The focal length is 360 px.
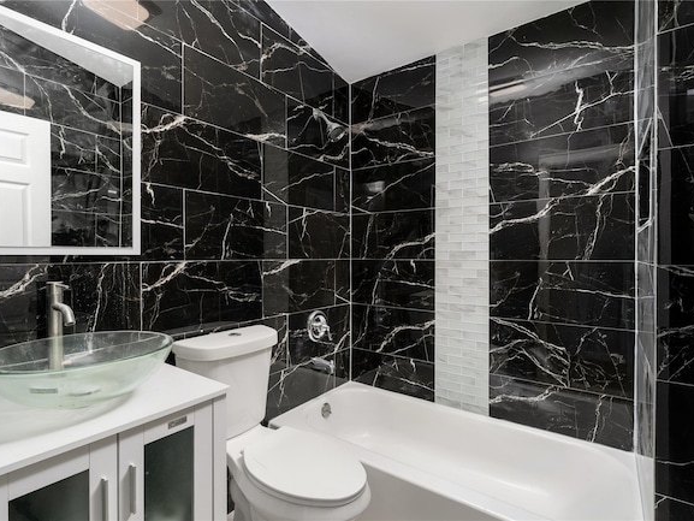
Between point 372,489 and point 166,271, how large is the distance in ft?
4.22

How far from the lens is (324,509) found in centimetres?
119

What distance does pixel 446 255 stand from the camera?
85.8 inches

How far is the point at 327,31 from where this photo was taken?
2075mm

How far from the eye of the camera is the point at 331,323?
237cm

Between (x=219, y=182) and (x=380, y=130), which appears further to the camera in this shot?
(x=380, y=130)

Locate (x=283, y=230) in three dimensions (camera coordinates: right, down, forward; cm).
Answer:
(-36, -17, 202)

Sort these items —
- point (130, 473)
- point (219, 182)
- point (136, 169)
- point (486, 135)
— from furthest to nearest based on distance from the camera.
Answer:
point (486, 135) > point (219, 182) > point (136, 169) > point (130, 473)

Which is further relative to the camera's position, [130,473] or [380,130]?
[380,130]

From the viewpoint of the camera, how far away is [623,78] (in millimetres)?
1714

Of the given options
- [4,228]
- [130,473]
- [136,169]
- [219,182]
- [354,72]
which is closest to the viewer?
[130,473]

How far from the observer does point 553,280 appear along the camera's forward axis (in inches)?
73.6

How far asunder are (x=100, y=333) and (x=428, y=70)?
2214 millimetres

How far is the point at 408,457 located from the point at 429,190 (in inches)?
62.8

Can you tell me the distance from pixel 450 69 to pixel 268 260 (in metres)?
1.55

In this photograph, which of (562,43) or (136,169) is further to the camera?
(562,43)

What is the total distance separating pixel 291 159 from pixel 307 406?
1442 mm

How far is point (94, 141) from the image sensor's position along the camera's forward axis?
4.18ft

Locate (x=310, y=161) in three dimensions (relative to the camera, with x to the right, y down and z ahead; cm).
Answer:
(-22, -60, 221)

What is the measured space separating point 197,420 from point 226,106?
1.39m

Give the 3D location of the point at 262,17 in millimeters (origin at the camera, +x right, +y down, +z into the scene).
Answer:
(-449, -1290, 1908)

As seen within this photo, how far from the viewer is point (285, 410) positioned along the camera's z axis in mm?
2051

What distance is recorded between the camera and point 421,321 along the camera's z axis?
228 cm
